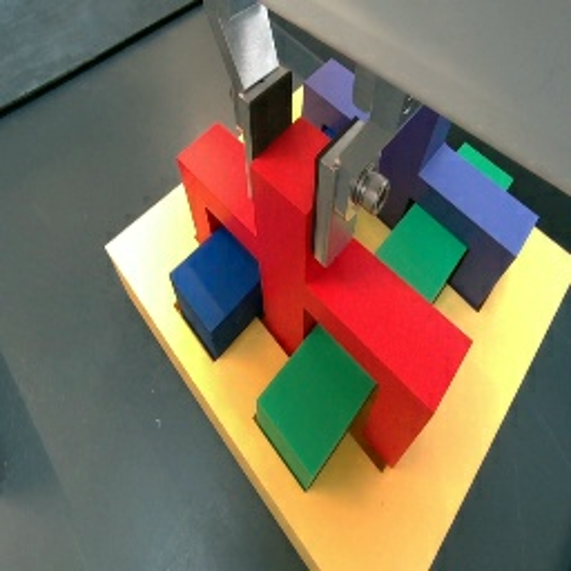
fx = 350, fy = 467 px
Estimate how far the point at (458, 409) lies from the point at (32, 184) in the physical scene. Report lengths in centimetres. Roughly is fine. Approximately 37 cm
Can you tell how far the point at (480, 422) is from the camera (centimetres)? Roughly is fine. Approximately 19 cm
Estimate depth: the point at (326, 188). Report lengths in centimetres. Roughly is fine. Approximately 11 cm
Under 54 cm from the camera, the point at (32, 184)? Yes
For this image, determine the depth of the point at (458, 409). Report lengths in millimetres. Approximately 195 mm
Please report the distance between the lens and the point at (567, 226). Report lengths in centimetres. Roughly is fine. Approximately 29 cm
